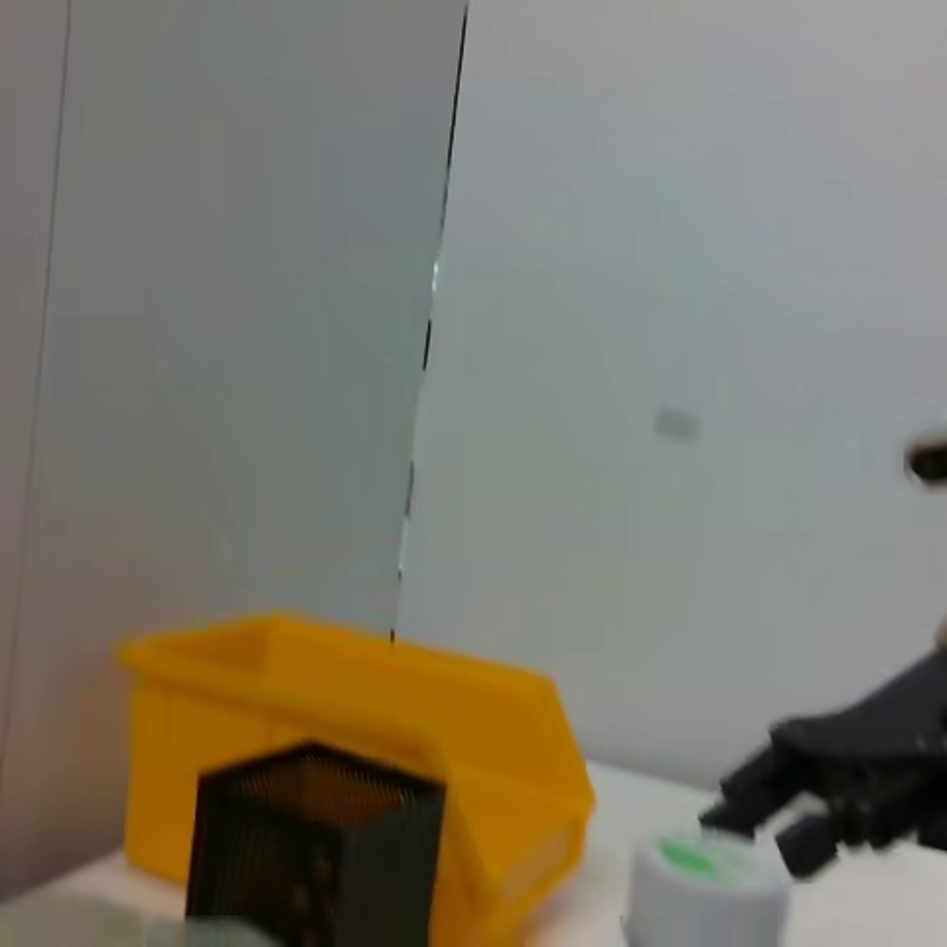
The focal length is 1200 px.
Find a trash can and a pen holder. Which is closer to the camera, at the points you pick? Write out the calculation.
Trash can: pixel (360, 730), depth ≈ 54.0 cm
Pen holder: pixel (310, 849), depth ≈ 43.3 cm
Depths: 43.3 < 54.0
Closer to the camera: pen holder
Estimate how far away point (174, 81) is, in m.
0.652
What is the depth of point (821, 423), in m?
0.854
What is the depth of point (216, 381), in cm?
71.8
